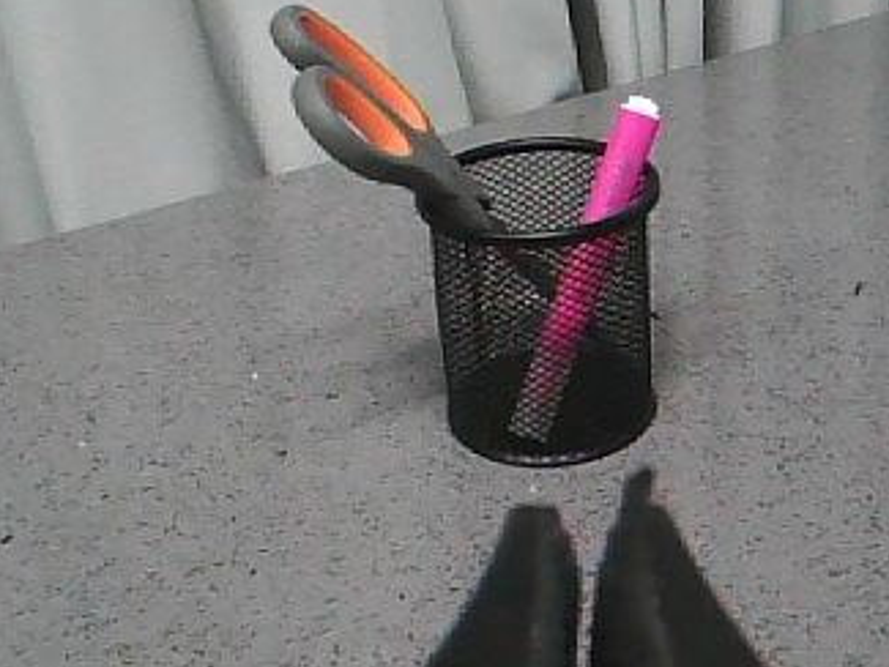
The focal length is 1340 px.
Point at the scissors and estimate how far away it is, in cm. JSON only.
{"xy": [356, 110], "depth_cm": 44.5}
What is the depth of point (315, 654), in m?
0.412
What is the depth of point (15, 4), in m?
0.643
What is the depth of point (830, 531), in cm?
45.5
